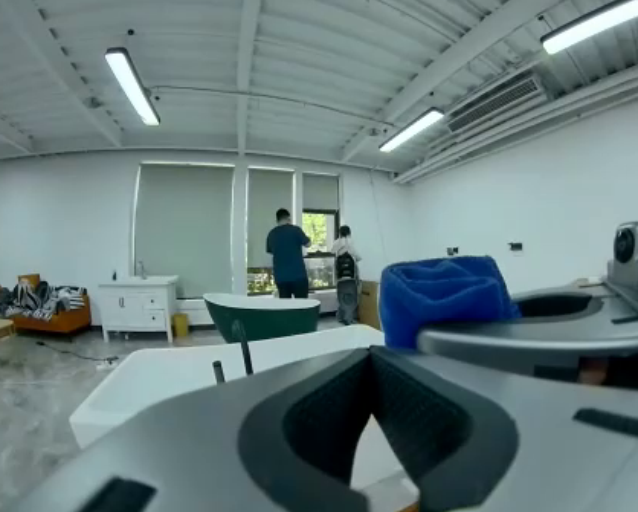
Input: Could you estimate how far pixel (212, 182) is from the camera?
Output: Approx. 365.8 centimetres
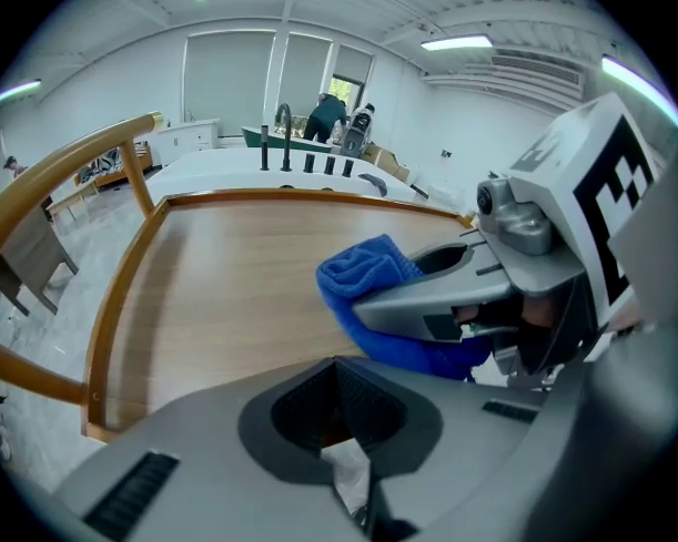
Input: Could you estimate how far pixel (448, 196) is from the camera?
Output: Approx. 248.6 centimetres
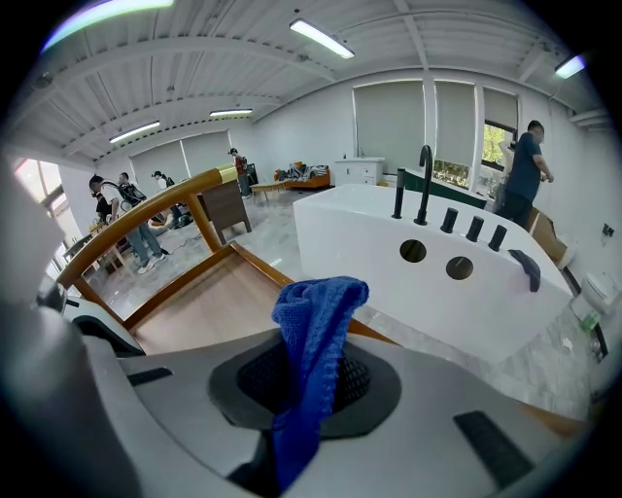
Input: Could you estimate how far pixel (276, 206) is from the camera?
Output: Approx. 296.4 centimetres
